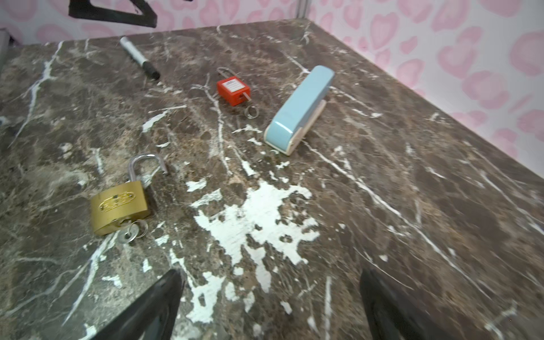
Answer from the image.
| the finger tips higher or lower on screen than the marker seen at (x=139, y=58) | lower |
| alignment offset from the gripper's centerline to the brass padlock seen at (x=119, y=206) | 6.0 inches left; 1.2 inches down |
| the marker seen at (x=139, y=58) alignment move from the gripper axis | 9.3 inches left; 4.0 inches up |
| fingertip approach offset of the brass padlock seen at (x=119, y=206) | 3.9 inches |
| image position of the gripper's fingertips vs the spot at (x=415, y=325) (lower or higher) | higher |
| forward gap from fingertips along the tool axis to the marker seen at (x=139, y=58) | 13.4 inches |
